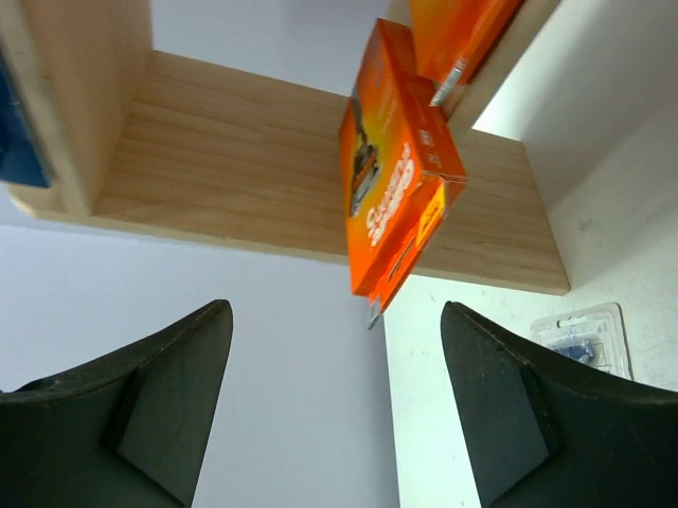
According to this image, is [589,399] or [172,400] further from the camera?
[172,400]

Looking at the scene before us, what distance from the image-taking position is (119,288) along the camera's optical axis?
750 millimetres

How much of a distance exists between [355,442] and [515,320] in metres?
0.409

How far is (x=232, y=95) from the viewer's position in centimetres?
39.3

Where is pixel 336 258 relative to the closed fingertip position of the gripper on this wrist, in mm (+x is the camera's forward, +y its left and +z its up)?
(191, -3, 14)

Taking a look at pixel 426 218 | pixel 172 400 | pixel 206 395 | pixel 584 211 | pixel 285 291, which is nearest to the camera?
pixel 172 400

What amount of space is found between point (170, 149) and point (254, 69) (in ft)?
0.807

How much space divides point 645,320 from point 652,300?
0.016 m

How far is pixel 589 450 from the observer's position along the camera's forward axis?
60 millimetres

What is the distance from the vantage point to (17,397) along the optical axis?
0.207 feet

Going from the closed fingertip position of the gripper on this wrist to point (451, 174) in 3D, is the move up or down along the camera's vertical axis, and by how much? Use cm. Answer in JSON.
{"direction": "up", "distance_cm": 5.4}

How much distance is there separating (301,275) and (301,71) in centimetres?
44.9

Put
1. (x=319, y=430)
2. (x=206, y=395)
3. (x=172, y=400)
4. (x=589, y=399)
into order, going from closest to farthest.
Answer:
(x=589, y=399) < (x=172, y=400) < (x=206, y=395) < (x=319, y=430)

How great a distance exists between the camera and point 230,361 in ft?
2.426

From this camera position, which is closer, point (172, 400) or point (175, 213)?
point (172, 400)

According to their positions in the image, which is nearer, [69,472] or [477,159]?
[69,472]

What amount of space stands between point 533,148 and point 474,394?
0.436m

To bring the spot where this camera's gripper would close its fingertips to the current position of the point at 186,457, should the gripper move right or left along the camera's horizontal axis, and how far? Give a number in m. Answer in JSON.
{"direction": "left", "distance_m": 0.036}

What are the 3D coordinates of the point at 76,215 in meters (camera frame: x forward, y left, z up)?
(0.287, 0.181, 0.026)

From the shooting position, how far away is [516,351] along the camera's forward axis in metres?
0.093

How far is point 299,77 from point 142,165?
0.952 ft

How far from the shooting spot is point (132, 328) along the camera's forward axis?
71.9 centimetres

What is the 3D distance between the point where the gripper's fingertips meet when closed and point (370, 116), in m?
0.166

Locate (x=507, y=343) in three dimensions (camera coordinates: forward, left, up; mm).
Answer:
(99, -41, -22)

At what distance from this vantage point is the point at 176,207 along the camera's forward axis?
31.4cm

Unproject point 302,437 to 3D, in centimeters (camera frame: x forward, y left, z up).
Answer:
(70.6, 5.8, -31.5)

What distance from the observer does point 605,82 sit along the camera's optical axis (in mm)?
386
